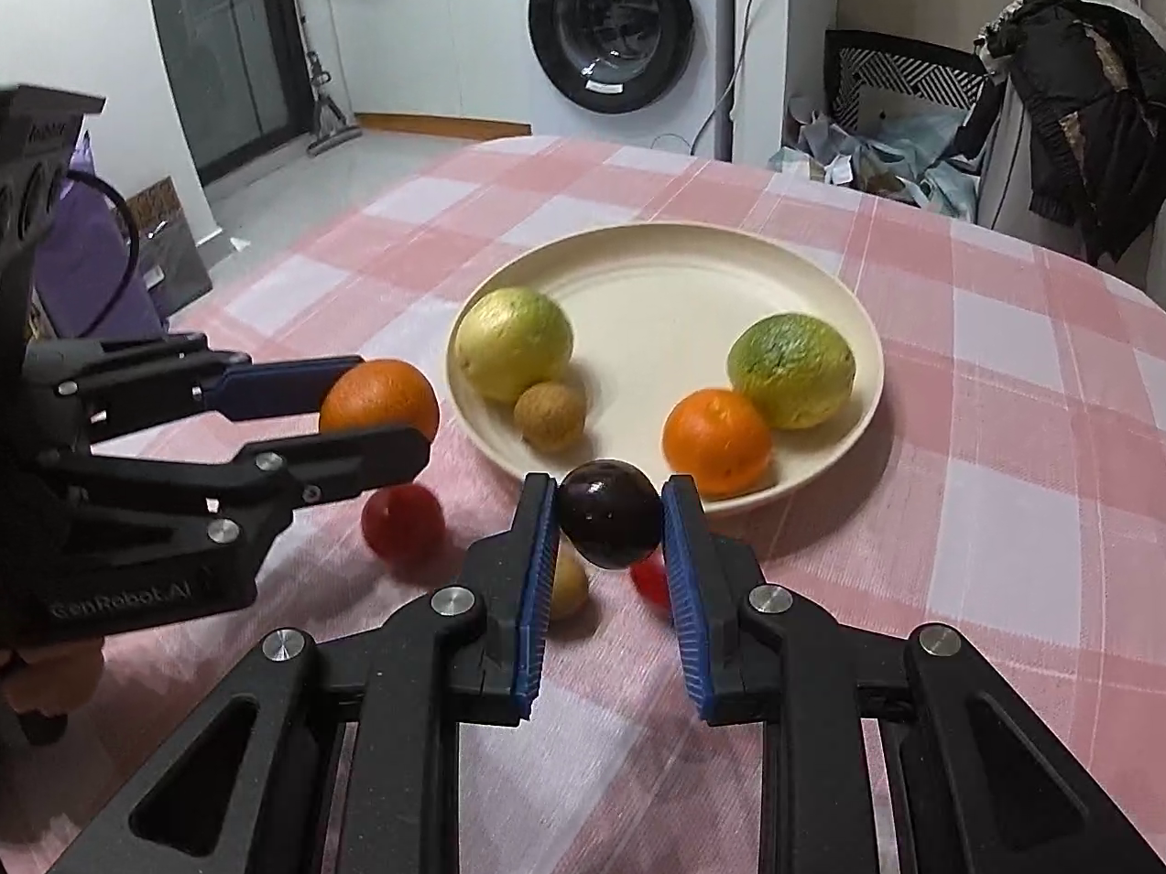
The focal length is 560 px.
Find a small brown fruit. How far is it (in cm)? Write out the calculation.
Pixel: (550, 416)
Edges: (550, 381), (550, 457)
Size in the image = 457 - 381 = 76 px
Physical size ≈ 3.1 cm
Distance from the camera = focal length · physical size / size in the image = 560 · 3.1 / 76 = 22.8 cm
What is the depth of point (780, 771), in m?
0.046
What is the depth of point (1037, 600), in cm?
15.6
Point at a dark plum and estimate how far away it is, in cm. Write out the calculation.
Pixel: (611, 514)
Edges: (582, 465), (639, 561)
Size in the image = √((639 - 582)² + (561 - 465)²) = 112 px
Physical size ≈ 2.4 cm
Distance from the camera = focal length · physical size / size in the image = 560 · 2.4 / 112 = 12.0 cm
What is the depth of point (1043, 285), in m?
0.315
